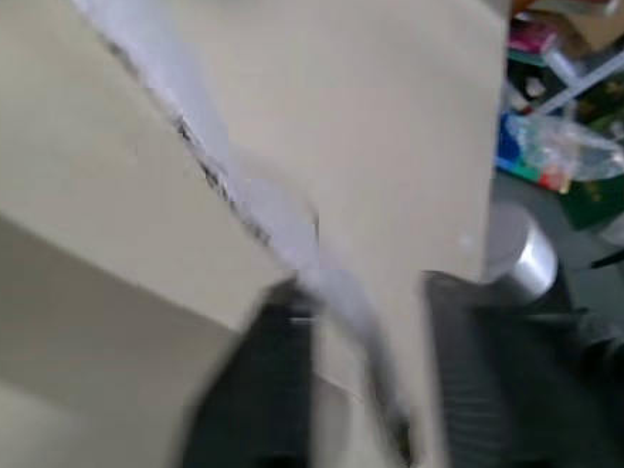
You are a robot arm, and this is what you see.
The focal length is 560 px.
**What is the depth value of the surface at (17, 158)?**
10 cm

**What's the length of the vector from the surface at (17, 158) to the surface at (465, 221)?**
13 cm

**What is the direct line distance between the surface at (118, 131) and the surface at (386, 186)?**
8 cm

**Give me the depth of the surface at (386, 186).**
16 cm

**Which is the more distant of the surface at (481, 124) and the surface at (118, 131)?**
The surface at (481, 124)

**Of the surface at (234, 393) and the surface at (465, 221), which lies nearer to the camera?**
The surface at (234, 393)

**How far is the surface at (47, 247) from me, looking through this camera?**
10 cm

